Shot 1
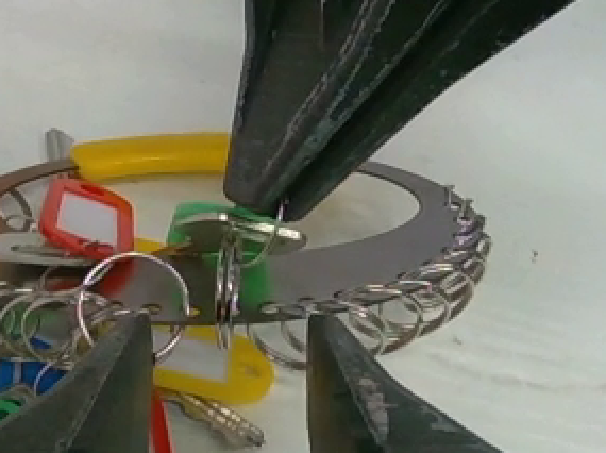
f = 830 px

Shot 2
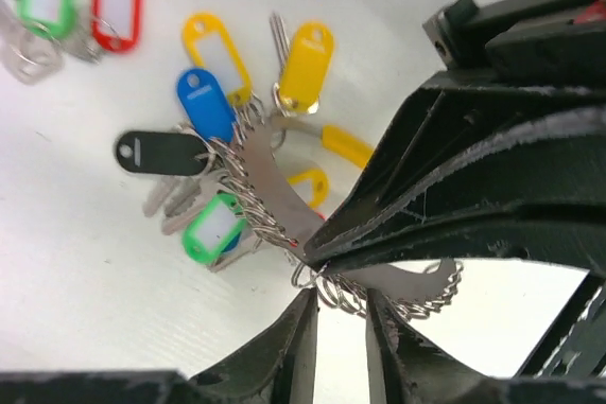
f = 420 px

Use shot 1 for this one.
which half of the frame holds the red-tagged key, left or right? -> left
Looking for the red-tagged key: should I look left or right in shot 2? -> left
